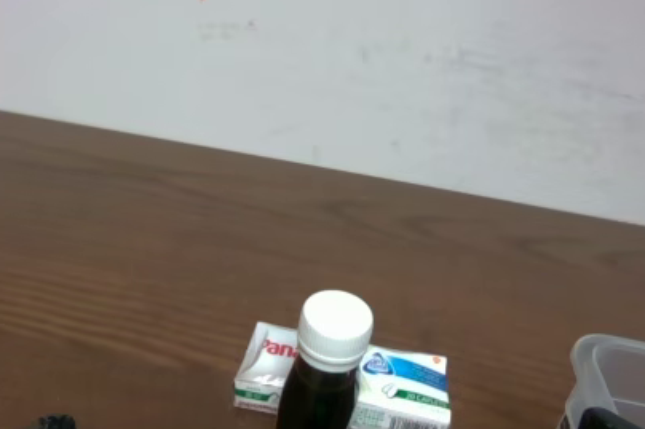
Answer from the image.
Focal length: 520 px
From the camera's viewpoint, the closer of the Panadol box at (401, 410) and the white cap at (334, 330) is the white cap.
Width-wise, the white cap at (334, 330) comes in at 2.9 cm.
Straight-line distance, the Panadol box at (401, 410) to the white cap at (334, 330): 10.1 cm.
